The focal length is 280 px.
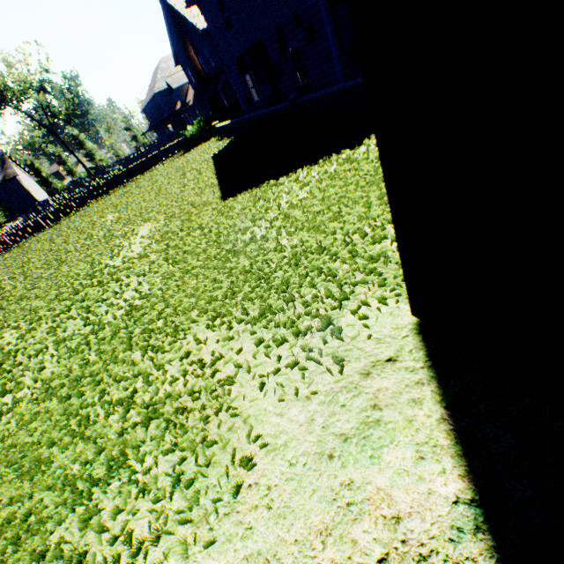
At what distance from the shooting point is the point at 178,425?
2.60 m

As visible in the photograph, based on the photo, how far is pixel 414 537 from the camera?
146 centimetres

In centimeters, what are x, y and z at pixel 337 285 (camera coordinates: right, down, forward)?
(61, 3, 313)

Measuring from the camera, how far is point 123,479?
240 cm

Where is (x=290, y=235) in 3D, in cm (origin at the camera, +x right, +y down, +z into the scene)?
(13, -74, 449)

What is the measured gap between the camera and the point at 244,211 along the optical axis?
611 cm

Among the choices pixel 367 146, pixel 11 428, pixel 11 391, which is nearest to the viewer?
pixel 11 428

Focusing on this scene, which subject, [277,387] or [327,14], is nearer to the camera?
[277,387]

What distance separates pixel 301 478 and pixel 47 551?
2.11 metres

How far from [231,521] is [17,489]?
2.44 metres

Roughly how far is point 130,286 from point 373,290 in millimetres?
4838

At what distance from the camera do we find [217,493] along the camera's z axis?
201cm

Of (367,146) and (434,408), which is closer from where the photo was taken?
(434,408)

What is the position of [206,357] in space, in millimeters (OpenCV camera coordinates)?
(-843, 843, 3154)

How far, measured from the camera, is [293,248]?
13.5 feet

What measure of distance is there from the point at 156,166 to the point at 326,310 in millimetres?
26137

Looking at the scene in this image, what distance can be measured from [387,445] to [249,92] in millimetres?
21008

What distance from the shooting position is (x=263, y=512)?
1810 mm

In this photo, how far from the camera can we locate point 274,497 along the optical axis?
6.07ft

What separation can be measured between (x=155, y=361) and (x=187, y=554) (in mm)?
1976

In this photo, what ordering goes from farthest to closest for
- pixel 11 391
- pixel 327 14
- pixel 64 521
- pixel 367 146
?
pixel 327 14 → pixel 367 146 → pixel 11 391 → pixel 64 521

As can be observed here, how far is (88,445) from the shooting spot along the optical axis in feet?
9.08

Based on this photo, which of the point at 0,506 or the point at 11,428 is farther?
the point at 11,428
